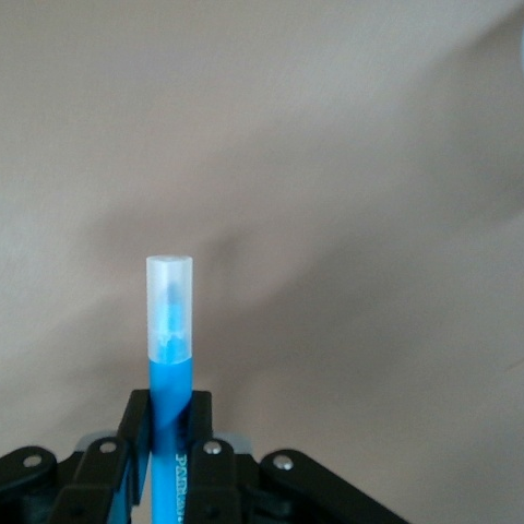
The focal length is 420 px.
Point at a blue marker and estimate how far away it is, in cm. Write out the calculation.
Position in the image: (168, 272)
Endpoints: (150, 390), (191, 390)
Apparent span = 191 - 150 = 41 px
True span ≈ 1.5 cm
Depth = focal length * true span / apparent span = 420 * 1.5 / 41 = 15.4 cm
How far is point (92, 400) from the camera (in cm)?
20.5
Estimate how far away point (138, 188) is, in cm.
19.9
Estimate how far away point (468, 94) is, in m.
0.213
